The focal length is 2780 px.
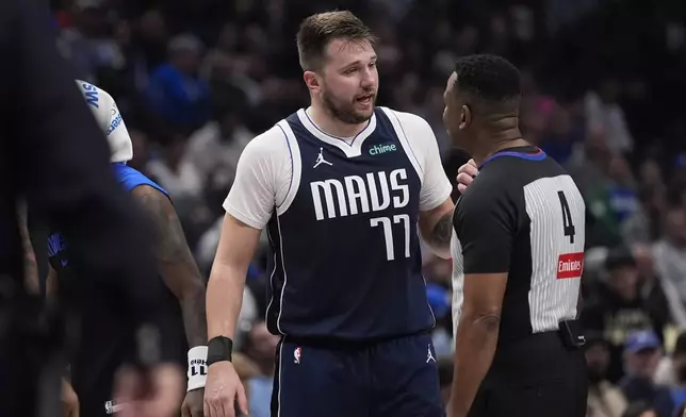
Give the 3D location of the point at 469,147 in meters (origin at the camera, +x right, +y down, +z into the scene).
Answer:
(0.49, -0.24, 10.79)

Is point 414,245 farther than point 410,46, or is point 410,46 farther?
point 410,46

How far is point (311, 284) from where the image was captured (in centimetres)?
1099

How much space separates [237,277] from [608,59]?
83.4ft

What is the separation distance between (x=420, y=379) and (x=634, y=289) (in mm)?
12176

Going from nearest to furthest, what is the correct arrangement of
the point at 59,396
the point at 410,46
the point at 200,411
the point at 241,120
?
the point at 59,396
the point at 200,411
the point at 241,120
the point at 410,46

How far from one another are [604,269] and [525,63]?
13193 mm

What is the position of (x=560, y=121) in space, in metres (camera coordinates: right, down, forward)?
(2.55, -1.02, 32.53)

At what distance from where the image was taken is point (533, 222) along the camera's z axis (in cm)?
1024

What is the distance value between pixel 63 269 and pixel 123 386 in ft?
13.6

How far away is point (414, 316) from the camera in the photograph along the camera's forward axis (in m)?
11.1

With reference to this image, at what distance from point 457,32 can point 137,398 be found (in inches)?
1200

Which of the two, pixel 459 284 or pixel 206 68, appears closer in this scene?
pixel 459 284

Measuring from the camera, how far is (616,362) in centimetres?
2097

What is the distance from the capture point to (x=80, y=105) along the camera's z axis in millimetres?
5379

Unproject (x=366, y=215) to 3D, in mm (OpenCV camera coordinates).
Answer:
(95, 27, 10977)

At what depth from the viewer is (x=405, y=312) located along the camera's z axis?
11.0 m

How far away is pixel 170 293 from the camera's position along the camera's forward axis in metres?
10.8

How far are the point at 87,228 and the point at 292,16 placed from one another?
90.0 ft

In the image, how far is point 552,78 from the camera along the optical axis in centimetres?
3631

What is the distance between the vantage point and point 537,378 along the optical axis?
1039 cm

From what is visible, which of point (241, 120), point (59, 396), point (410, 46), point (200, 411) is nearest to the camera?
point (59, 396)
